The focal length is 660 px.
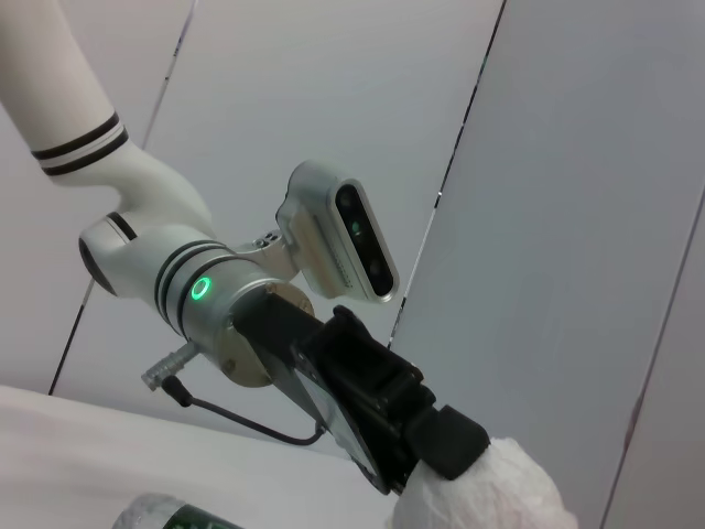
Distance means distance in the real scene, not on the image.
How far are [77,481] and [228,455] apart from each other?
24.1cm

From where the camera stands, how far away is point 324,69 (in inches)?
34.93

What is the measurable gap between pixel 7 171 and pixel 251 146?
27.9cm

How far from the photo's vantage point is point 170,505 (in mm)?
385

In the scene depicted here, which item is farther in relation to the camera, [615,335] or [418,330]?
[418,330]

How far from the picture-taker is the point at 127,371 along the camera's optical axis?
0.818m

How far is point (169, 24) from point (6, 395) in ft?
1.499

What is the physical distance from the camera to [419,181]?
95.6cm

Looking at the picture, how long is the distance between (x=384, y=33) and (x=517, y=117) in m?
0.214

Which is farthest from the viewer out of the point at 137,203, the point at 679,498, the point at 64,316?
the point at 64,316

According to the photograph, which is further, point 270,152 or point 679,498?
point 270,152

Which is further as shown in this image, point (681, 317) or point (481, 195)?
point (481, 195)

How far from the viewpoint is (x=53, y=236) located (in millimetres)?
770

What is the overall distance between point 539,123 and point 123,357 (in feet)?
1.934

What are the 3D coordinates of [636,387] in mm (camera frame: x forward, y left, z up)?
(622, -255, -112)

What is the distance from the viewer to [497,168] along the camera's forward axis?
0.887 m

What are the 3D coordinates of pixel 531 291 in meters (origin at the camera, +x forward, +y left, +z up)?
(0.766, -0.197, -0.029)

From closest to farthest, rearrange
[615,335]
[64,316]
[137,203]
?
[137,203], [615,335], [64,316]

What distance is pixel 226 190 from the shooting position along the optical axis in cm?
84.6

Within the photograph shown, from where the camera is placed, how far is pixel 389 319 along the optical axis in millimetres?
955

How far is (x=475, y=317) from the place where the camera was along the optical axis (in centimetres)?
82.9

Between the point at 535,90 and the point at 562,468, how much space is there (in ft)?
1.568

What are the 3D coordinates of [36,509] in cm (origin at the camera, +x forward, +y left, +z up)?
(46.2, 22.2, -16.7)
